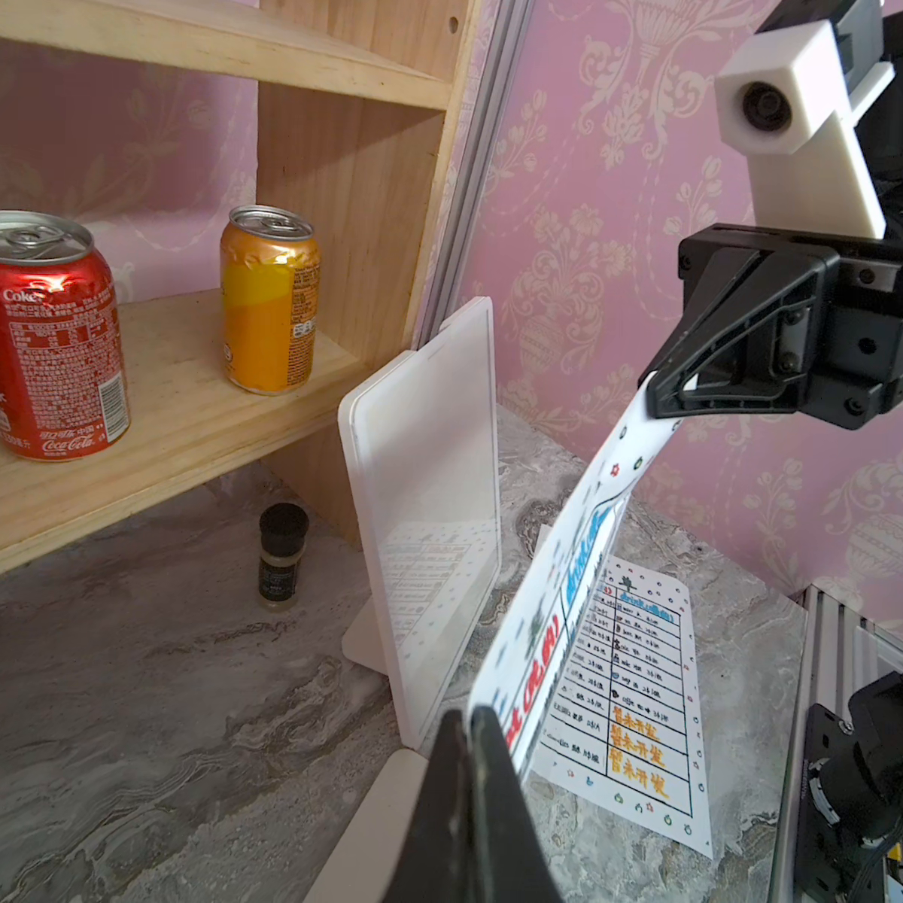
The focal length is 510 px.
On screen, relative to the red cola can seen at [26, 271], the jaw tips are lower.
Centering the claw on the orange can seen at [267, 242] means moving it 129 millimeters to the left and 49 millimeters up.
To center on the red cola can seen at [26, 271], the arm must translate left.
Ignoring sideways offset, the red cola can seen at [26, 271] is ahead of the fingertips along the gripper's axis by 176 millimeters.
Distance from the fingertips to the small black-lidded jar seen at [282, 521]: 389 millimeters.
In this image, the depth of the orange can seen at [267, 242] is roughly 322 millimeters.
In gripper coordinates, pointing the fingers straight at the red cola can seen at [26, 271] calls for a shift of 201 millimeters to the left and 50 millimeters up.
